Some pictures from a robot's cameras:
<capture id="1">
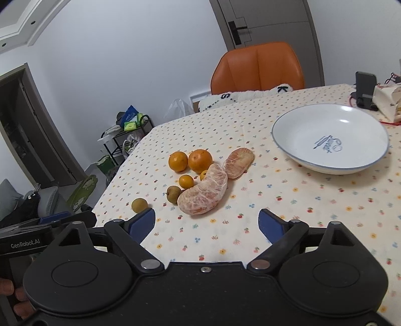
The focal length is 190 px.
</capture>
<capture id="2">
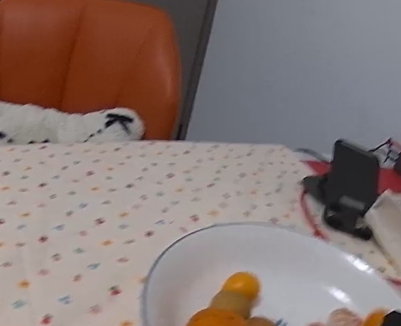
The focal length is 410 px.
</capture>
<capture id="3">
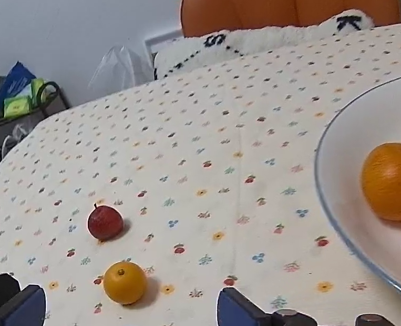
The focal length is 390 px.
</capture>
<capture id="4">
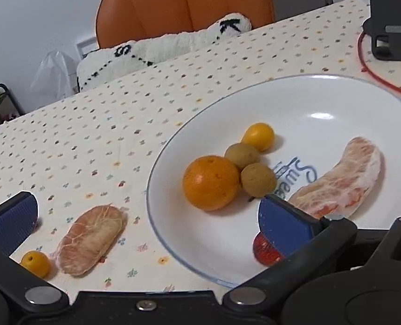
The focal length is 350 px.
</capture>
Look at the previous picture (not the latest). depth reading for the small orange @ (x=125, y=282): 0.2 meters
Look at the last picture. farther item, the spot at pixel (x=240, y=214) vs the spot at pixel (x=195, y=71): The spot at pixel (x=195, y=71)
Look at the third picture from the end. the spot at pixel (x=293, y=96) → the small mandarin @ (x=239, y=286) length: 1.1 meters
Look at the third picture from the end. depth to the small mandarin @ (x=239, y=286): 0.3 meters
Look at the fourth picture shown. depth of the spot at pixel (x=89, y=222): 0.3 meters
